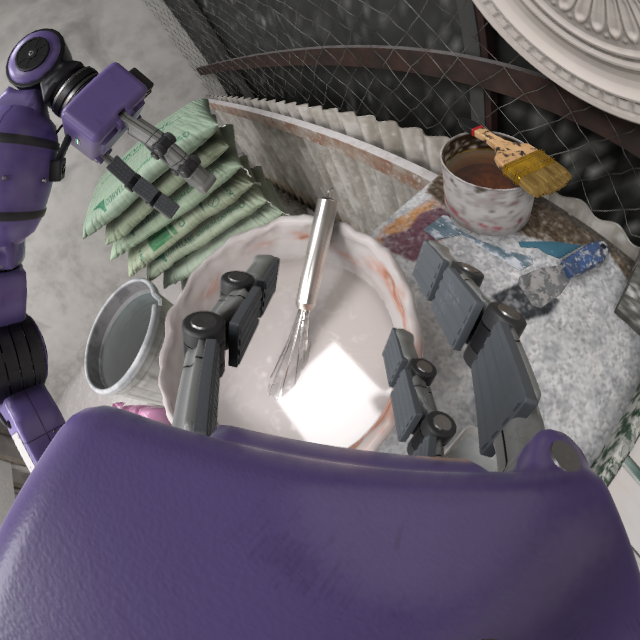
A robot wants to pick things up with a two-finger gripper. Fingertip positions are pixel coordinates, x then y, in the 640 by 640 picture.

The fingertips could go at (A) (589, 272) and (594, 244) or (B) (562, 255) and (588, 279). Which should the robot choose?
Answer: B

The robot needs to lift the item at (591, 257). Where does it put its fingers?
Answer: [[574, 246], [596, 276]]

